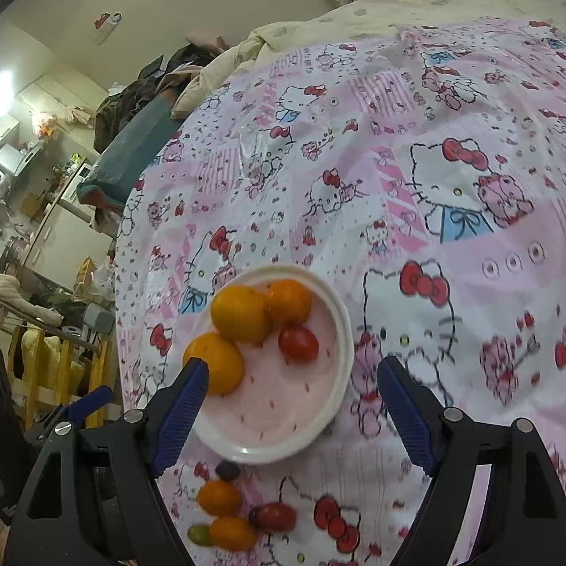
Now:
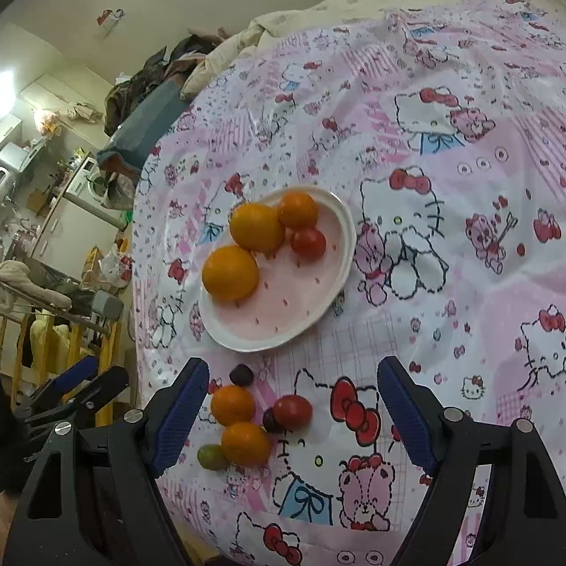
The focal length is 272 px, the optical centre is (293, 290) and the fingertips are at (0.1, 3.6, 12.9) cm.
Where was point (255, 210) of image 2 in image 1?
[239, 300]
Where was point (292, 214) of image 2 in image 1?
[280, 312]
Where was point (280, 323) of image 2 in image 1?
[266, 427]
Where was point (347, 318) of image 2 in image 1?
[336, 443]
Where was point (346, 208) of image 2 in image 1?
[345, 310]
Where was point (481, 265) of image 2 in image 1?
[489, 396]
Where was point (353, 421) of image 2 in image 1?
[335, 531]
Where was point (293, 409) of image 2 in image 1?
[278, 516]
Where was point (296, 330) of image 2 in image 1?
[282, 451]
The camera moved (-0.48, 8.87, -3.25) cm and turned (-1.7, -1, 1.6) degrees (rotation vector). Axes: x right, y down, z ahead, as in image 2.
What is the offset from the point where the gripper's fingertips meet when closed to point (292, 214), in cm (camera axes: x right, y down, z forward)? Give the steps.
In image 1: (280, 312)
Lens distortion: small
Without the rotation = (280, 312) rotated by (1.7, 1, -1.6) degrees = (285, 304)
Parallax in y = 304 - 214 = 90 px
Pixels from centre = 304 - 290 = 14 px
Depth = (focal length * move down - pixels from centre * move ahead) / parallax = (272 * 8.87 - 14 * (-3.25)) / 90 = (2412.64 - (-45.5)) / 90 = 2458.14 / 90 = 27.3 cm
Right of the camera ≈ -0.1 cm
Down from the camera ≈ -7.8 cm
Offset = (right, down, depth) - fingertips = (-0.1, -7.8, 27.3) - (0.1, 3.6, 12.9) = (-0.2, -11.4, 14.4) cm
Is that point where the fingertips would close? no
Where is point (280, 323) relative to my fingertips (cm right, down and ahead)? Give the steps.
In image 1: (266, 427)
Lens distortion: too large to triangulate
Estimated depth ≈ 26.4 cm
Right of the camera = (x - centre x) * depth / focal length = (280 - 293) * 26.4 / 272 = -1.3 cm
Down from the camera = (y - centre y) * depth / focal length = (323 - 290) * 26.4 / 272 = 3.2 cm
Offset = (right, down, depth) - fingertips = (-1.3, 3.2, 26.4) - (0.1, 3.6, 12.9) = (-1.4, -0.4, 13.5) cm
Is that point where the fingertips would close? no
